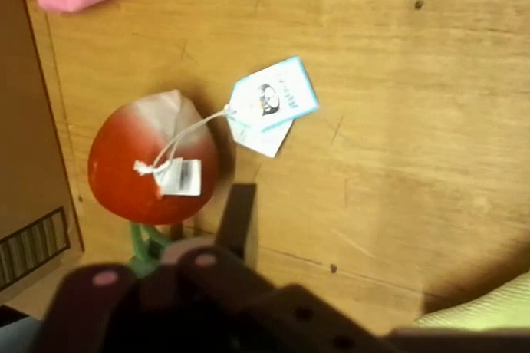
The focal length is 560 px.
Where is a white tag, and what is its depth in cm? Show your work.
Location: (180, 178)
Endpoints: (154, 177), (201, 177)
Size in the image = 201 - 154 = 47 px
Real size ≈ 2.6 cm
Distance from the camera = focal length × real size / size in the image = 560 × 2.6 / 47 = 31.0 cm
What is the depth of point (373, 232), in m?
0.331
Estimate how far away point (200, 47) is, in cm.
34.7
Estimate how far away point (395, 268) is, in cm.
33.2
